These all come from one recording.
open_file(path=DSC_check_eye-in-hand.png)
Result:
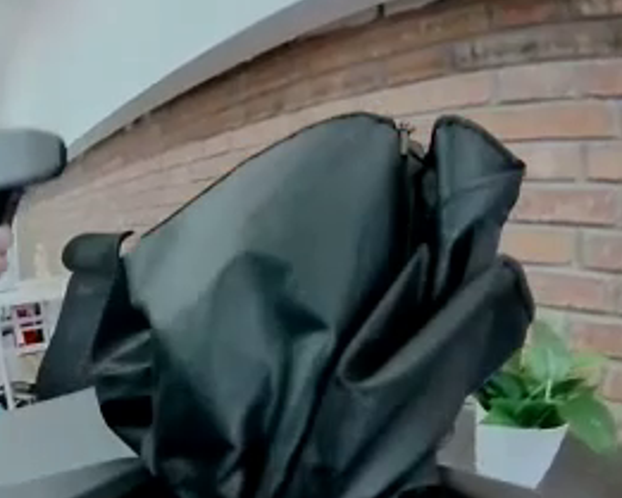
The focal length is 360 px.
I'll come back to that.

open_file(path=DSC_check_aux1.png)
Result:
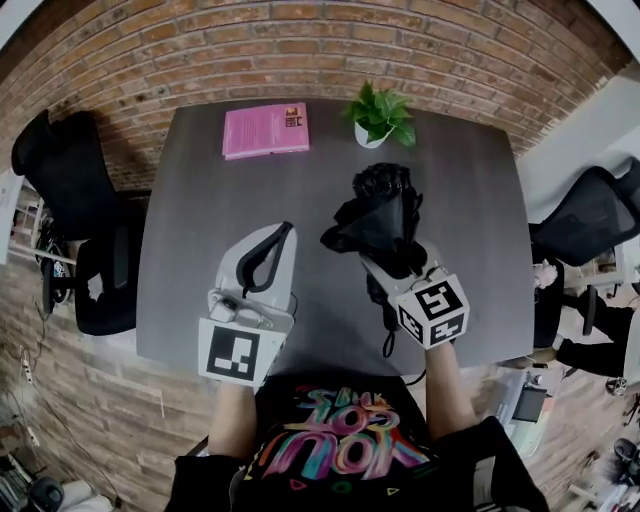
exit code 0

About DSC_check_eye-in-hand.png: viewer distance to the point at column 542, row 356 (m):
0.318
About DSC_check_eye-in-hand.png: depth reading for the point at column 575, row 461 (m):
0.356
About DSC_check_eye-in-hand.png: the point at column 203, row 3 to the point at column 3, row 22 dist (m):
3.666
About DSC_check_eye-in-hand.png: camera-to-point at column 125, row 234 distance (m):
1.020
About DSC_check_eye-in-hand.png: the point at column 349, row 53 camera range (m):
0.635
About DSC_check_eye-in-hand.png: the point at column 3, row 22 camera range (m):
2.488
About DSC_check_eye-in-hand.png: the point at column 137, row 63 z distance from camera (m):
0.892
